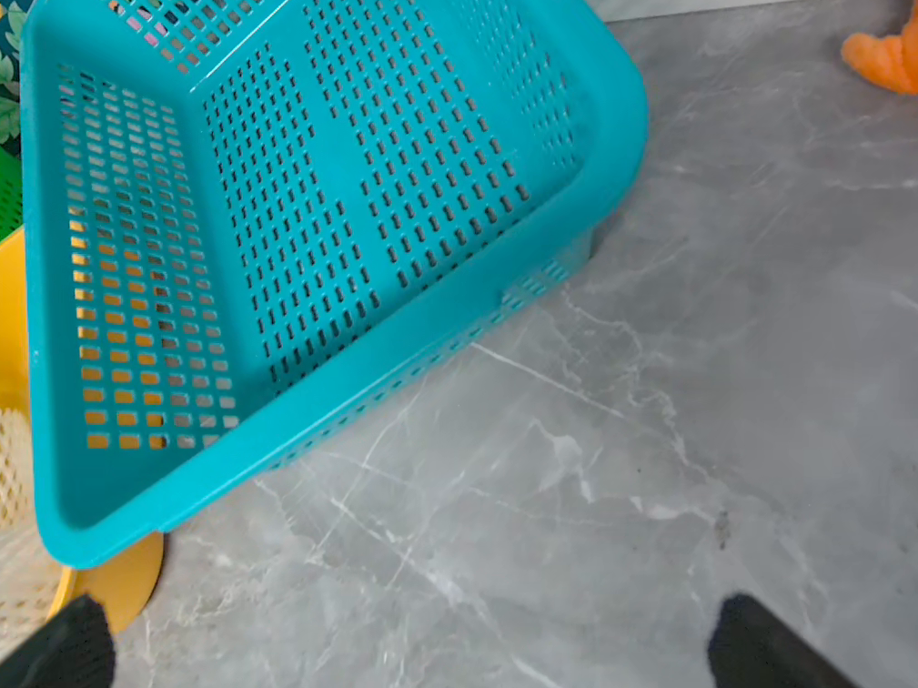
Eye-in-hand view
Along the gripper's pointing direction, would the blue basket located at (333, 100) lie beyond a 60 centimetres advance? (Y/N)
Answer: N
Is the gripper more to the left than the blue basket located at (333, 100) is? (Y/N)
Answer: N
